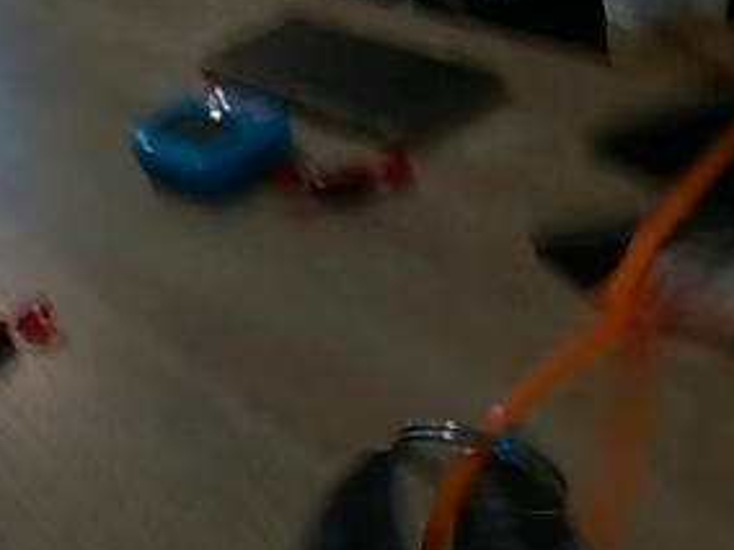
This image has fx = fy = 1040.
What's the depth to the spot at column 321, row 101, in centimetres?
Looks like 58.1 centimetres.
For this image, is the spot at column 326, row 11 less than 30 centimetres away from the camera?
no
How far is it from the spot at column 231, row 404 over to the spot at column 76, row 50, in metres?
Looks like 0.406 metres.
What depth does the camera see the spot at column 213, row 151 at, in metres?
0.524 metres from the camera.
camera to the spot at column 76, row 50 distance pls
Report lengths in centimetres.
Estimated at 71.3 centimetres.
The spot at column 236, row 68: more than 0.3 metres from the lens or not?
yes
